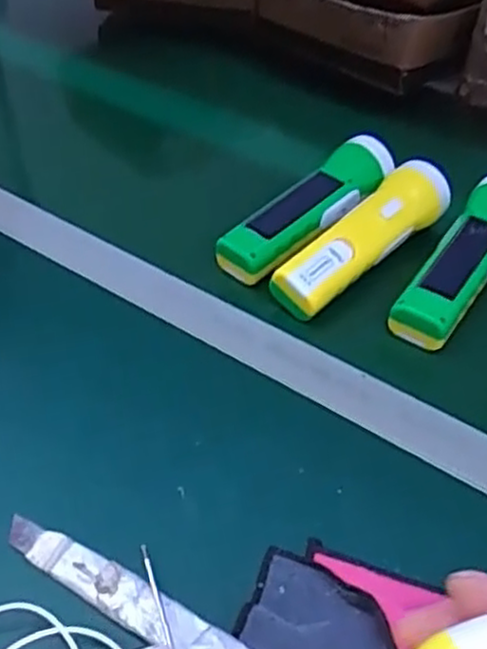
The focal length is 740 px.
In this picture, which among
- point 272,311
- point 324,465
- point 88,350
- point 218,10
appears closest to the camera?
point 324,465

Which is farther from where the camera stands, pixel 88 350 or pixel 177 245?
pixel 177 245

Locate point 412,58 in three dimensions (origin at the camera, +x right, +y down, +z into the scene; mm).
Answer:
(167, -263, 762)

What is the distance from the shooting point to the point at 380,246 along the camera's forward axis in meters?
0.57

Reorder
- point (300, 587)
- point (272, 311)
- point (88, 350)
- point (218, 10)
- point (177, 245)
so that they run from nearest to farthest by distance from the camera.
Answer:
point (300, 587) → point (88, 350) → point (272, 311) → point (218, 10) → point (177, 245)

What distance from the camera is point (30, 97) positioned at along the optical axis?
88.6 centimetres

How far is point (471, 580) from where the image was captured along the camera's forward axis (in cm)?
21.4

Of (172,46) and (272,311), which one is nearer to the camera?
(272,311)

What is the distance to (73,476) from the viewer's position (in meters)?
0.44

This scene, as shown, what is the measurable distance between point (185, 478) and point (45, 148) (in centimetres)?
62.8

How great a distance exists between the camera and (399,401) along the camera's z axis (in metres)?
0.49

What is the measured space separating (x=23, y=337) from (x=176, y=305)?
0.378 feet

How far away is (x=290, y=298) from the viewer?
21.31 inches

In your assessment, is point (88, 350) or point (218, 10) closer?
point (88, 350)

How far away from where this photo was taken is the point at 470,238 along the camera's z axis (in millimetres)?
570

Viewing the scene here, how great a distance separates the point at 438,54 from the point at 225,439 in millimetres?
508

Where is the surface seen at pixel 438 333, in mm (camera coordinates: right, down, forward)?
(134, 7, 516)

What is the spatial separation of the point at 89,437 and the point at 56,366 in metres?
0.07

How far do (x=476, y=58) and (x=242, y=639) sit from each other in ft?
2.13

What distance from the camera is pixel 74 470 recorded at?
0.44 metres

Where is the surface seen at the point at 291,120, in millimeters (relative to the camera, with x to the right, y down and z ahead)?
(54, -229, 854)

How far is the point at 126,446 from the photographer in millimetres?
459

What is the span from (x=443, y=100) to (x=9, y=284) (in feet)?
1.58
